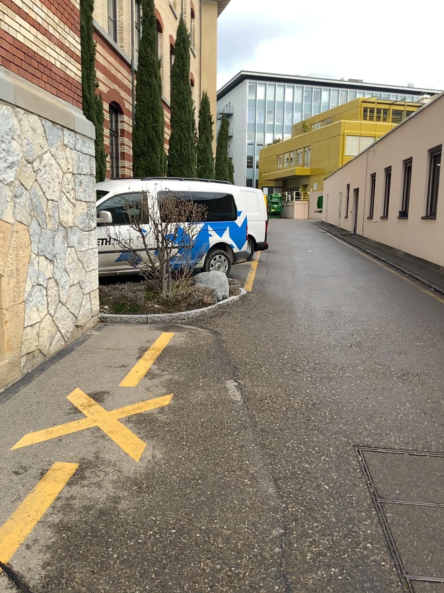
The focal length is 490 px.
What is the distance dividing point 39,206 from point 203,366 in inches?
81.0

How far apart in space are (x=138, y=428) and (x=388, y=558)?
1.72 m

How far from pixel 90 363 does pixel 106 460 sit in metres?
1.72

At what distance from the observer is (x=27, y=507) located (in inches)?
95.0

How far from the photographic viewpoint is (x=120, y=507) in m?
2.46

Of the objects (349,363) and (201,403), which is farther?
(349,363)

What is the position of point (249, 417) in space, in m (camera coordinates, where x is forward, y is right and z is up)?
(3.56, 0.21, -0.92)

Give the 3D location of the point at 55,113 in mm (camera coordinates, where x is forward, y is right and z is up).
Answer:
(4582, -1543, 1642)

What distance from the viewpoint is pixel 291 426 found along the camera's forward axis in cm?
343

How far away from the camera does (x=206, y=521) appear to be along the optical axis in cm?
238

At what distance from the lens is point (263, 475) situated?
281cm

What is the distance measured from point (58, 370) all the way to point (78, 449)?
1.45 m

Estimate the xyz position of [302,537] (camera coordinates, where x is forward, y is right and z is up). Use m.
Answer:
(2.31, 0.39, -1.16)

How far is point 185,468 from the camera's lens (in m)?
2.84

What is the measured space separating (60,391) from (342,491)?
2.27 meters

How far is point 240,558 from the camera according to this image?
2156 millimetres

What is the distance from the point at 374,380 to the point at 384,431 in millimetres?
946

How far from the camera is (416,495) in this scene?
2.67 m

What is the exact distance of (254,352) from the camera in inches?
196
